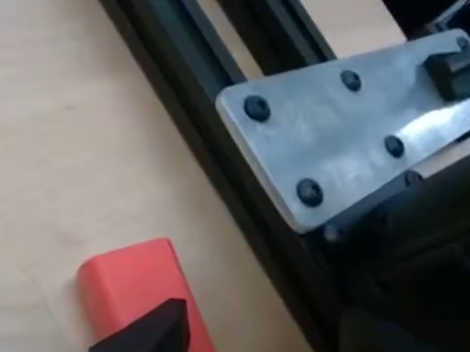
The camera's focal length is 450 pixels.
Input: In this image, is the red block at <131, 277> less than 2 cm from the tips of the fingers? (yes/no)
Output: no
